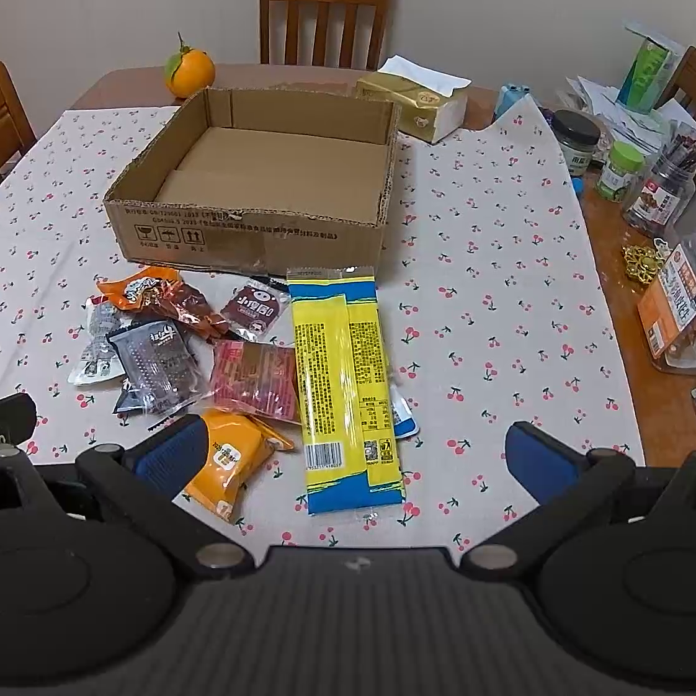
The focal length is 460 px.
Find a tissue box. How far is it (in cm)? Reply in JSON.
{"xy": [414, 100], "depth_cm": 55.7}
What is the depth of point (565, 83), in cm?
128.1
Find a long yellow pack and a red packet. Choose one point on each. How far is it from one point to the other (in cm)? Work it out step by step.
Long yellow pack: at (345, 384), depth ≈ 32.3 cm
Red packet: at (257, 377), depth ≈ 31.7 cm
Offset across the image ≈ 6.2 cm
Depth offset = 32.3 − 31.7 = 0.6 cm
Distance = √(offset across the image² + depth offset²) = √(6.2² + 0.6²) = 6.2 cm
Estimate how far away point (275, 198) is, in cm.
47.3
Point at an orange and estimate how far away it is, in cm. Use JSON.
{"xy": [188, 69], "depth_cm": 59.1}
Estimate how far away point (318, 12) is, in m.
1.14
